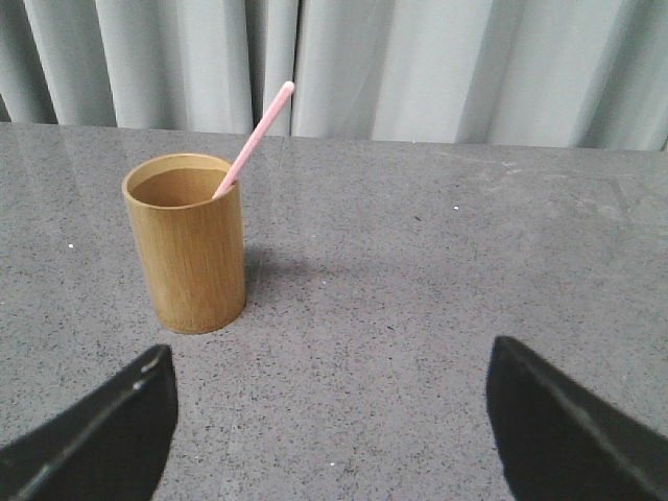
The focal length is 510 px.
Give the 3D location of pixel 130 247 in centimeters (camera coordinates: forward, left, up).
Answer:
(51.5, 19.9, -0.9)

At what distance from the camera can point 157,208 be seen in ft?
1.143

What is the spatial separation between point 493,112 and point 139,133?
0.499m

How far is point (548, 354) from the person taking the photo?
0.430 meters

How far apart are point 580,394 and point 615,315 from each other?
440 millimetres

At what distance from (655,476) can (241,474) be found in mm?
315

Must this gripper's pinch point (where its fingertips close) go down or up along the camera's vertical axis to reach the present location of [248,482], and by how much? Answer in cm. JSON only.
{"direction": "down", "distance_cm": 12.5}

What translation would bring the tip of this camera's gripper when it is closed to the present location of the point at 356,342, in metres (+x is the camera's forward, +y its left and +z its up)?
(0.313, -0.019, -0.055)

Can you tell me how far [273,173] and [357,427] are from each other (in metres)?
0.361

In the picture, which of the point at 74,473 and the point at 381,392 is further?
the point at 381,392

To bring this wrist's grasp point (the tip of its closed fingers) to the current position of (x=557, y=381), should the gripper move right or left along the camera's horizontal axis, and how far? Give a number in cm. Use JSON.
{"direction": "right", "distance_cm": 3.7}

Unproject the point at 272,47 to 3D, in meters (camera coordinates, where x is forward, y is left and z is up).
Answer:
(0.661, 0.074, 0.245)

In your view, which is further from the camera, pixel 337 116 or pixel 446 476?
pixel 337 116

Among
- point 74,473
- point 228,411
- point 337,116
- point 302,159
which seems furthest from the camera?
point 337,116

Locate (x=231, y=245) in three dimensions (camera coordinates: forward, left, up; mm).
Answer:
(392, 76, -6)

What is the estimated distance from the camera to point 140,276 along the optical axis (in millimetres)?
482

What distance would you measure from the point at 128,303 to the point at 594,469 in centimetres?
43.8

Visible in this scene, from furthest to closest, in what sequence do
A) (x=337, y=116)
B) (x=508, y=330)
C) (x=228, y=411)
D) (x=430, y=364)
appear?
(x=337, y=116) > (x=508, y=330) > (x=430, y=364) > (x=228, y=411)

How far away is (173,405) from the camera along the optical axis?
0.108 meters

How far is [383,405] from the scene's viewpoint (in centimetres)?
38.3

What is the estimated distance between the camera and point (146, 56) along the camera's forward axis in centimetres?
68.2

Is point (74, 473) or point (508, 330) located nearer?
point (74, 473)

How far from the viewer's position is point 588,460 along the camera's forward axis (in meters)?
0.074

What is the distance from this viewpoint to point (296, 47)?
2.208ft

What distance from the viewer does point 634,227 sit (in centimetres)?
58.6

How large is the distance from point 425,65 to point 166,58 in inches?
13.69

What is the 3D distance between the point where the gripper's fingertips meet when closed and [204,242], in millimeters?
273
